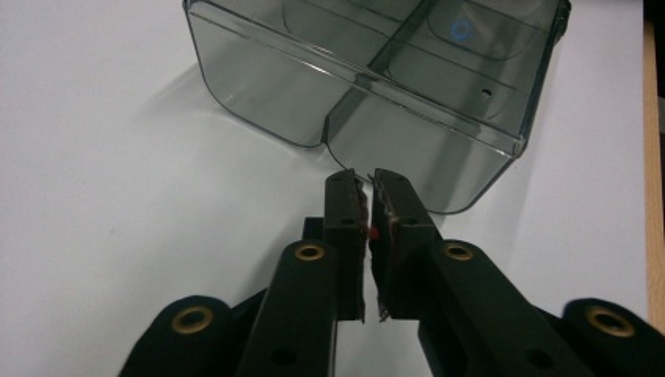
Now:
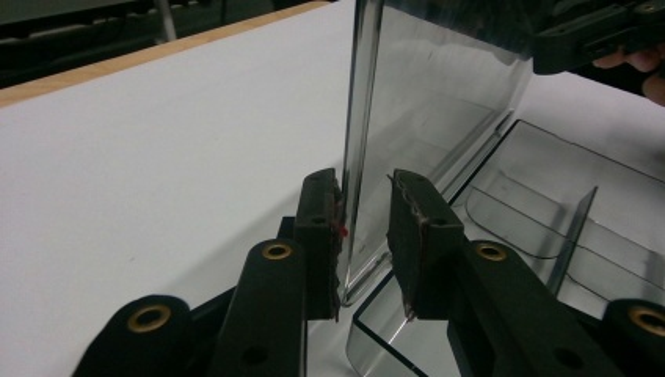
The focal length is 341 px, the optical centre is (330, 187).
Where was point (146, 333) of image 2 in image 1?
on the gripper
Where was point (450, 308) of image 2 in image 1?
on the gripper
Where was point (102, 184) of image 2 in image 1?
out of view
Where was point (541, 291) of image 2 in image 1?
on the gripper
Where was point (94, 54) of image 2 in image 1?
out of view
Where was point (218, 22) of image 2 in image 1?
out of view
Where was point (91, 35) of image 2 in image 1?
out of view
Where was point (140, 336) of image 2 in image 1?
on the gripper
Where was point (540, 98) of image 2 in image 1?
out of view
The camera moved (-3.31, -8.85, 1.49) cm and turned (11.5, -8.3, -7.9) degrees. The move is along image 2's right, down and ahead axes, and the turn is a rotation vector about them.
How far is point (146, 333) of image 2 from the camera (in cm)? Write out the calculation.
Match in image 1: it moves with the camera, so can't triangulate
Depth ≈ 5.4 cm
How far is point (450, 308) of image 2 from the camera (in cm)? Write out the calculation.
Match in image 1: it moves with the camera, so can't triangulate
Depth ≈ 7.5 cm
